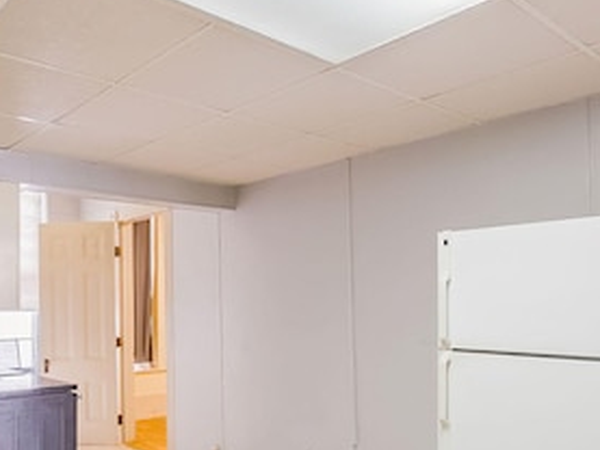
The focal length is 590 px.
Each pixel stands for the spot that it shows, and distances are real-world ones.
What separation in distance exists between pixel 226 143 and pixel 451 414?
1.87 meters

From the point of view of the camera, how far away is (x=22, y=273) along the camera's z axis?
409cm

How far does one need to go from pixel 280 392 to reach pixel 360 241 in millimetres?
1261

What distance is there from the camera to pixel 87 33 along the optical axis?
6.42ft

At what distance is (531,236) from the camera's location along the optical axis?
2479mm

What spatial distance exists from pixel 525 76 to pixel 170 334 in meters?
3.44

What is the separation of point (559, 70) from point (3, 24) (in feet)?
7.14

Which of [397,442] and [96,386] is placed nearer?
[397,442]

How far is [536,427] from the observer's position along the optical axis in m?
2.38

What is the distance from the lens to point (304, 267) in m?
4.22

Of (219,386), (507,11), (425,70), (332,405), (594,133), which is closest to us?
(507,11)

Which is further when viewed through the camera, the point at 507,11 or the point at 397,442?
the point at 397,442

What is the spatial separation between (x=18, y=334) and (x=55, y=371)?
2390mm

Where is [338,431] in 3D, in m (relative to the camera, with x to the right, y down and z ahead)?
(0.23, 1.36, 3.90)

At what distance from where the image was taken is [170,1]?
6.00ft

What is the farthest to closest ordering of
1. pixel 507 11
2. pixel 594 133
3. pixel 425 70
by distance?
pixel 594 133 → pixel 425 70 → pixel 507 11

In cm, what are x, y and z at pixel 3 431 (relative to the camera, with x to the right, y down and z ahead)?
(-172, 121, 303)

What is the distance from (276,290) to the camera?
4384mm

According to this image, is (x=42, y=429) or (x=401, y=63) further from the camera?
(x=42, y=429)

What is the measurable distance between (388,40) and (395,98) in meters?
0.64

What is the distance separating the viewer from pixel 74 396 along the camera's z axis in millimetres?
3371

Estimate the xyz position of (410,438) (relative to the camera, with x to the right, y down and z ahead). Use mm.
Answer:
(608, 1252, 3566)

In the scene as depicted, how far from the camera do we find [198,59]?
2266mm
